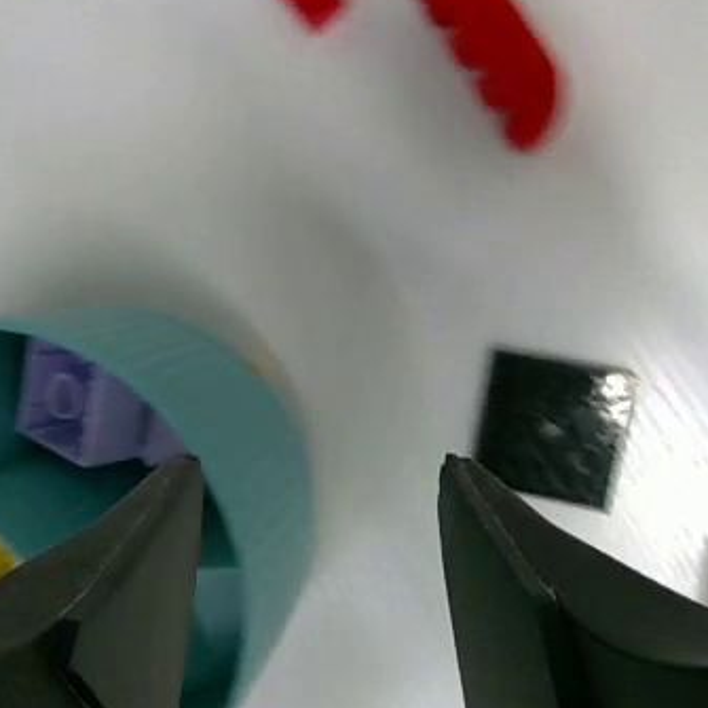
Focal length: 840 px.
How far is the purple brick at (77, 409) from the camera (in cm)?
24.4
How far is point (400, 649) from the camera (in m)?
0.308
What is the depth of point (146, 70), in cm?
29.8
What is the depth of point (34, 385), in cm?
24.1
